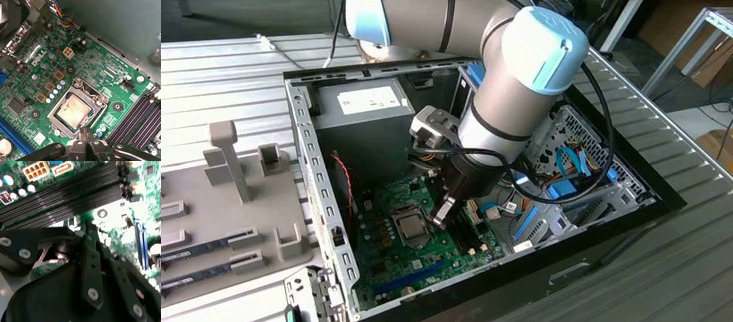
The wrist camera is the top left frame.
<question>Which one is less deep in the scene, the motherboard at pixel (110, 81) or the grey power supply at pixel (120, 23)?
(A) the motherboard
(B) the grey power supply</question>
<answer>(B) the grey power supply</answer>
<question>Based on this photo, what's the distance between the grey power supply at pixel (120, 23) and pixel (5, 84)?
(A) 0.164 meters
(B) 0.787 meters
(C) 0.360 meters</question>
<answer>(A) 0.164 meters</answer>
<question>what is distance of the socket at pixel (77, 107) to the camera
(A) 0.065 meters
(B) 0.255 meters
(C) 0.161 meters
(D) 0.102 meters</question>
<answer>(C) 0.161 meters</answer>
<question>Compute the norm of the vector from pixel (140, 138) to the motherboard at pixel (110, 81).
(A) 0.111 meters
(B) 0.074 meters</question>
<answer>(B) 0.074 meters</answer>
<question>how far away is pixel (5, 84) from the camera in this shot
(A) 0.351 meters
(B) 0.182 meters</question>
<answer>(B) 0.182 meters</answer>
